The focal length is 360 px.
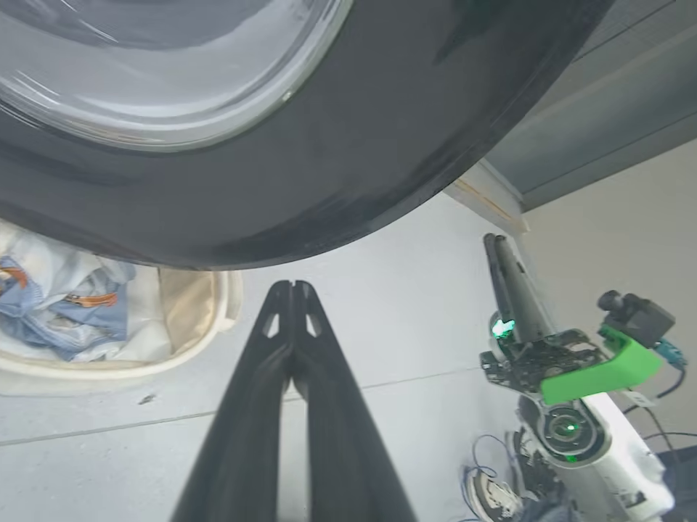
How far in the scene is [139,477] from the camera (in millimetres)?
492

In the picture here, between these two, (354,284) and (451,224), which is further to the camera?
(451,224)

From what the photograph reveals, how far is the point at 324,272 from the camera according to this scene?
103.6 centimetres

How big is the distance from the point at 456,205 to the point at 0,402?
82.95 inches

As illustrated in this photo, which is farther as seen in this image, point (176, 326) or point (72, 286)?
point (176, 326)

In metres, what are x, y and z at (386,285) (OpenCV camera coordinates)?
(0.128, 0.085, 1.266)

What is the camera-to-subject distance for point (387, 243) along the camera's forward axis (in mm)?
1376

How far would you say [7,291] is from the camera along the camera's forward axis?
0.301 meters

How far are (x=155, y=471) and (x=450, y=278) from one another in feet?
4.602

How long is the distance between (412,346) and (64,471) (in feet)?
3.294

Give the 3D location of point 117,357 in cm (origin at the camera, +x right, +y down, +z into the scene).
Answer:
(-29.6, 12.6, 42.9)

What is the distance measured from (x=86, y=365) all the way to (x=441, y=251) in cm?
154.2

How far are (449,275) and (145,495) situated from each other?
4.685ft

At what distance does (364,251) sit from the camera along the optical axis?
123.4cm

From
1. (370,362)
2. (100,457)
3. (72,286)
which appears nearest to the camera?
(72,286)

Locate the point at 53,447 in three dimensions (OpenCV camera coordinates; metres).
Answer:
(-0.390, 0.251, 0.425)

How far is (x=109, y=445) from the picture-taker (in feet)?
1.561

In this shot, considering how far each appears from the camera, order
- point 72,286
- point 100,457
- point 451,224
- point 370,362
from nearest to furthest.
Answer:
point 72,286 < point 100,457 < point 370,362 < point 451,224

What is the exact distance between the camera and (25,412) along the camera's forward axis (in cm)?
41.3

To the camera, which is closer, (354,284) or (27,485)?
(27,485)

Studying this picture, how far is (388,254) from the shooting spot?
1351 millimetres

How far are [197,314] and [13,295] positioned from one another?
0.213m

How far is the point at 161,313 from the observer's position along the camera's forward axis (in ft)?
1.713
